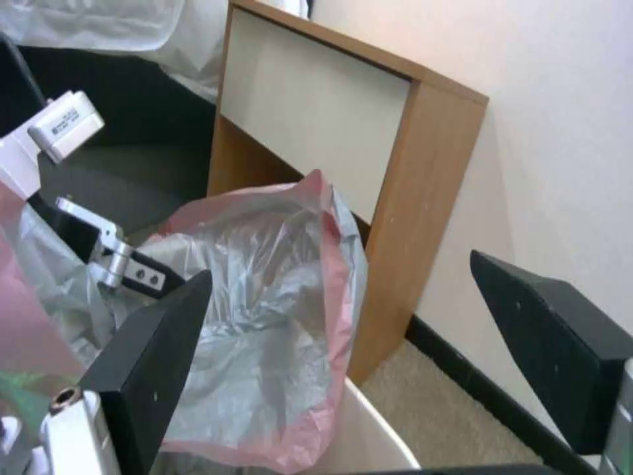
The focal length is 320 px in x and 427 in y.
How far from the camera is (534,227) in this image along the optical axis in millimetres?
590

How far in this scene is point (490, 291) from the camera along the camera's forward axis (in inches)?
4.28

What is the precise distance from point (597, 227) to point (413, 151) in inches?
14.56

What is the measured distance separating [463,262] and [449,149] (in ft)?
0.759

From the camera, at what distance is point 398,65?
14.49 inches

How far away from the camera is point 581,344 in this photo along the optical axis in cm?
7.2

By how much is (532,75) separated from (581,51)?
0.069 meters

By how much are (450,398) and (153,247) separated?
63.5cm

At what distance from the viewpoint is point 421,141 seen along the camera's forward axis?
0.431 meters

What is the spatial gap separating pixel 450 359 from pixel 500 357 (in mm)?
102

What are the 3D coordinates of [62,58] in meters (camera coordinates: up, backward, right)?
(0.203, -0.471, -0.376)

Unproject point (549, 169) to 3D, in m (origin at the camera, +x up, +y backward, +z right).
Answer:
(0.095, -0.565, 0.413)

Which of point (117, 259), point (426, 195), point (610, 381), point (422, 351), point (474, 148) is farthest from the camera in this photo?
point (422, 351)

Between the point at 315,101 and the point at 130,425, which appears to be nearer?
the point at 130,425

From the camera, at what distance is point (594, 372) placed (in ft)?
0.225

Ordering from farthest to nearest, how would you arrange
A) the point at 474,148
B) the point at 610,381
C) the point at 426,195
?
the point at 474,148 → the point at 426,195 → the point at 610,381

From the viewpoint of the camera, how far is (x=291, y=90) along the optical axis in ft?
1.618

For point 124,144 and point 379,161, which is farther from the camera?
point 124,144

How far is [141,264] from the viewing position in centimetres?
23.8

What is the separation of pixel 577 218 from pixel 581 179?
0.050 metres

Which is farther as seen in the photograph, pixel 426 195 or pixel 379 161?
pixel 426 195

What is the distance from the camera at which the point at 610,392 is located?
6.8cm

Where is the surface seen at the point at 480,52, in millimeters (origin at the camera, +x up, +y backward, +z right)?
(270, -609, 312)
